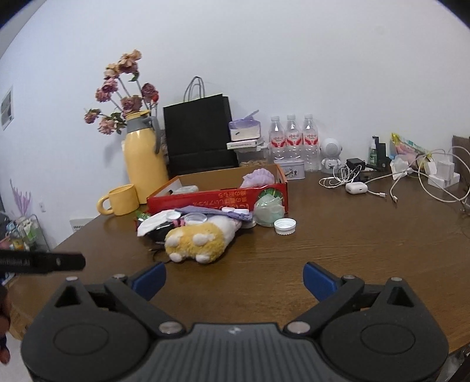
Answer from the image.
<question>Fingers open to 13 cm. Is the yellow plush toy narrow enough for them?
1) Yes 2) No</question>
<answer>1</answer>
<question>In the image, is the red box at pixel x=224, y=194 up or down from the black bag at pixel x=196, y=126?
1) up 2) down</question>
<answer>2</answer>
<question>Say whether the black bag at pixel x=196, y=126 appears up or down from the yellow plush toy in the image.
1) down 2) up</question>
<answer>2</answer>
<question>Tell me whether the black bag at pixel x=196, y=126 has to head closer to the camera or farther from the camera to reach the red box at pixel x=224, y=194.
1) farther 2) closer</question>
<answer>2</answer>
<question>If the gripper picked up the black bag at pixel x=196, y=126, would it bring it closer to the camera or farther from the camera to place it at the yellow plush toy?
1) closer 2) farther</question>
<answer>1</answer>
<question>If the purple cloth at pixel x=190, y=208 is the reference, is the black bag at pixel x=196, y=126 farther from the camera or closer?
1) closer 2) farther</question>
<answer>2</answer>
